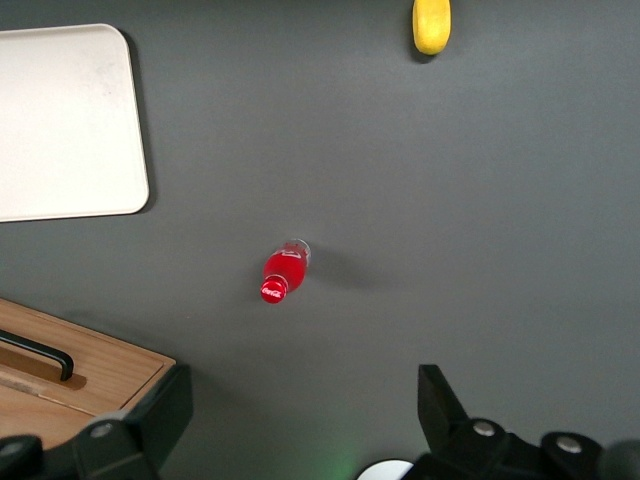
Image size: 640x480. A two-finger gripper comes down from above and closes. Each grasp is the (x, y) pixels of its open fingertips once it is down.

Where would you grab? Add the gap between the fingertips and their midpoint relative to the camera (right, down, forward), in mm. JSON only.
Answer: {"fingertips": [[260, 262], [295, 303]], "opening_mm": 63, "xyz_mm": [-54, 50, 452]}

